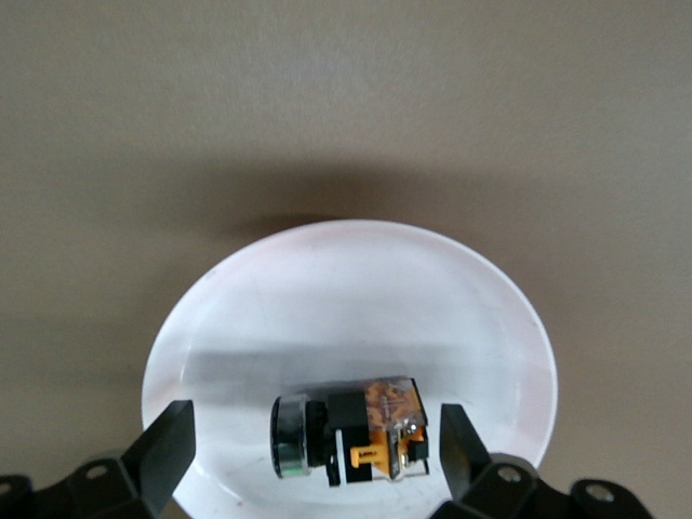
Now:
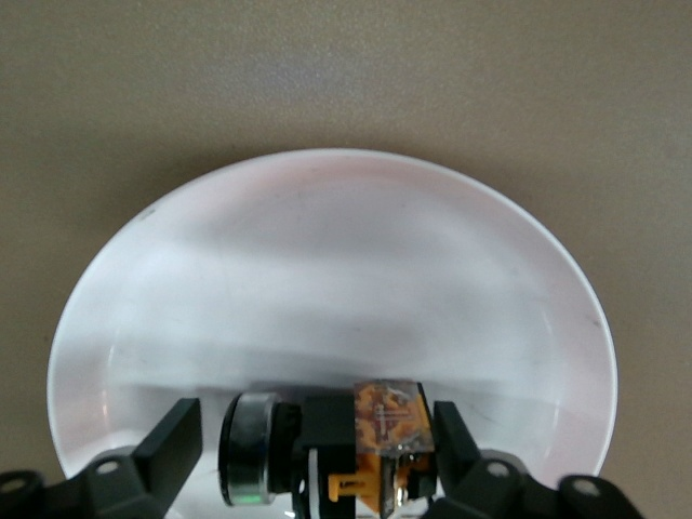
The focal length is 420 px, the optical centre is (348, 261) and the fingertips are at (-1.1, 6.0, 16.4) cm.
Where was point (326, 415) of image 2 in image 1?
[345, 406]
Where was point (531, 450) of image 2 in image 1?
[502, 422]
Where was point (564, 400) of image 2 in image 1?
[522, 382]
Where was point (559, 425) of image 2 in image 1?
[520, 401]
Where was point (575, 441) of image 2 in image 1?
[533, 414]
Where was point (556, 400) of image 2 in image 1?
[516, 382]
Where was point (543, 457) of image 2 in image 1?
[512, 427]
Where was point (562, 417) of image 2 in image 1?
[522, 395]
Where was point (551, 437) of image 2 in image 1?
[516, 411]
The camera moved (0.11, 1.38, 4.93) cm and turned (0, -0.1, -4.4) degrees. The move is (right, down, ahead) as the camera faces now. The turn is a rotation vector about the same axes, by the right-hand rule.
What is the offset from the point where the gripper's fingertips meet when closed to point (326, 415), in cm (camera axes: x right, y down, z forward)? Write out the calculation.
In image 1: (345, 406)
Lens distortion: small
Without the rotation = (345, 406) rotated by (0, 0.1, 4.4) degrees = (335, 405)
Parallax in y = 405 − 415 = -10 px
Pixels from centre = 405 − 261 = 144 px
Depth = (focal length × move down − pixels from centre × move ahead) / parallax = (420 × 1.38 − 144 × 4.93) / (-10) = (579.6 − 709.92) / (-10) = -130.32 / (-10) = 13.0 cm
Right of the camera = (x − centre x) × depth / focal length = (326 − 348) × 13.0 / 420 = -0.7 cm
Down from the camera = (y − centre y) × depth / focal length = (415 − 261) × 13.0 / 420 = 4.8 cm
From the fingertips = (right, down, depth) − fingertips = (-0.7, 4.8, 13.0) − (-1.1, 6.0, 16.4) = (0.4, -1.2, -3.4) cm
Between the fingers? maybe
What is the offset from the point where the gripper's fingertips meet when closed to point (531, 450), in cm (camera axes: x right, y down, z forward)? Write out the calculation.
In image 1: (502, 422)
Lens distortion: small
Without the rotation = (502, 422) rotated by (0, 0.1, 4.4) degrees = (490, 433)
Parallax in x = 490 − 531 = -41 px
Pixels from centre = 490 − 348 = 142 px
Depth = (focal length × move right − pixels from centre × move ahead) / parallax = (420 × 0.11 − 142 × 4.93) / (-41) = (46.2 − 700.06) / (-41) = -653.86 / (-41) = 15.9 cm
Right of the camera = (x − centre x) × depth / focal length = (531 − 348) × 15.9 / 420 = 6.9 cm
Down from the camera = (y − centre y) × depth / focal length = (450 − 261) × 15.9 / 420 = 7.2 cm
From the fingertips = (right, down, depth) − fingertips = (6.9, 7.2, 15.9) − (-1.1, 6.0, 16.4) = (8.0, 1.2, -0.5) cm
Between the fingers? no
